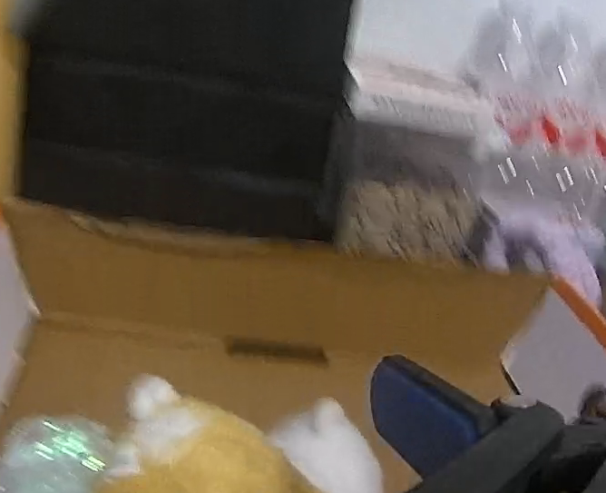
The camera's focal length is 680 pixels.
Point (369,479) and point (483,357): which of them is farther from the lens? point (483,357)
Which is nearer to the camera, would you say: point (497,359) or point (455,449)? point (455,449)
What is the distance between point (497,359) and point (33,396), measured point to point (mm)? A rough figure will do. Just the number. 273
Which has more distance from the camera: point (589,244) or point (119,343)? point (589,244)
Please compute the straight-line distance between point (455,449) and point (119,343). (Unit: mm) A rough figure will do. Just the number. 270
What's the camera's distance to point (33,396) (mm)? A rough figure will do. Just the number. 297
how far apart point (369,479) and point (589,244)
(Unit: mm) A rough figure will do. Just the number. 356
